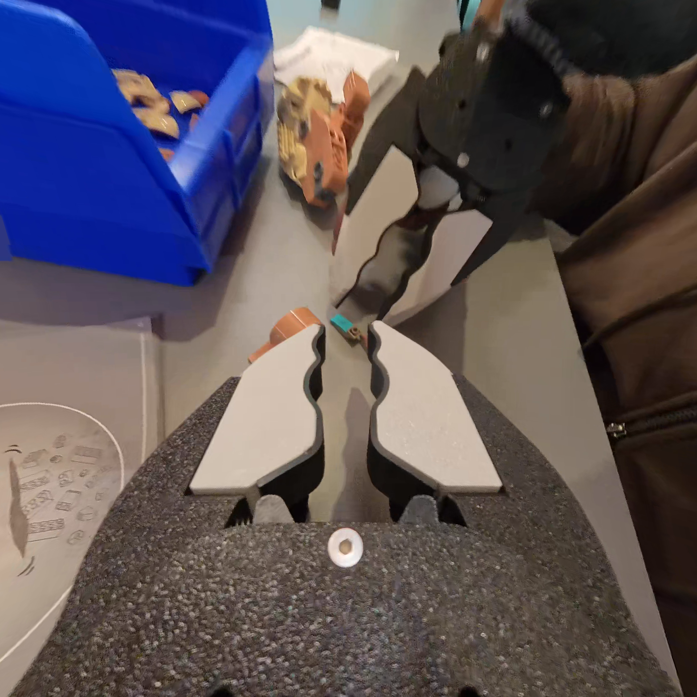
Is pixel (146, 146) nearer than 6.5 centimetres to the camera or not? True or false?

false

Guess how far pixel (354, 31) is from the lens. In cm, please. Roughly is fine. Don't use digits.

seventy centimetres

pixel (143, 99) vs pixel (9, 277), which is further away

pixel (143, 99)

Given 10 centimetres, is pixel (490, 49) nearer the camera than that? True or false?

false

is pixel (538, 290) closer than 15 centimetres to the camera
True or false?

false

In this picture, how far from the camera is pixel (253, 293)? In cm, please. Roughly is fine. Don't use digits.

twenty-one centimetres

Please determine how far apart pixel (490, 49) and pixel (354, 31) are. In cm, please. Roughly is fine. Don't use digits.

eighty-four centimetres

